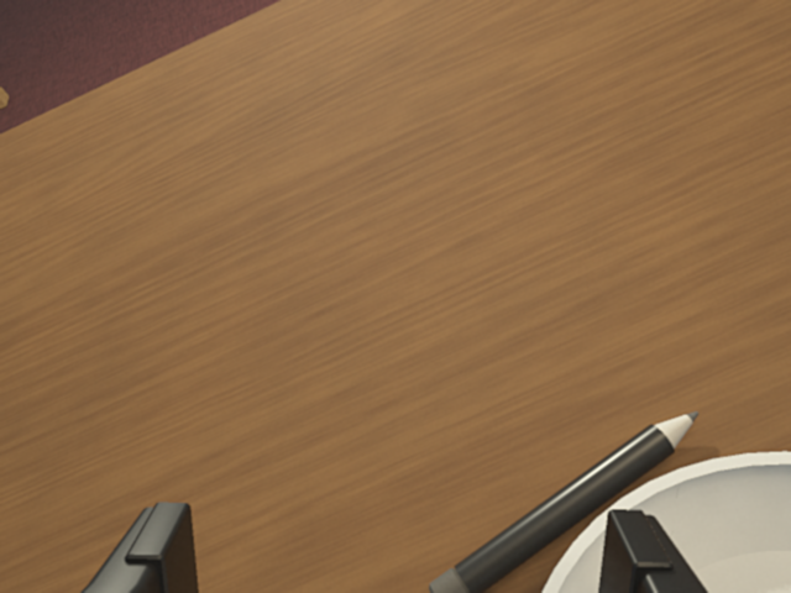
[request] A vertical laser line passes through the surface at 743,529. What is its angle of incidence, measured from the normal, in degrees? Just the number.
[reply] 28
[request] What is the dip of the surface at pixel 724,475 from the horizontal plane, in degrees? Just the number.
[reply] 63
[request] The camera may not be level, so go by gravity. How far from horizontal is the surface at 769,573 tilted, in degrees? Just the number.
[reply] 0
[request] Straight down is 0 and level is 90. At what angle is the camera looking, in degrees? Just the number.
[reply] 44
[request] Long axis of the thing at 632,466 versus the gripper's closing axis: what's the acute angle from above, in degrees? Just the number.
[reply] 30
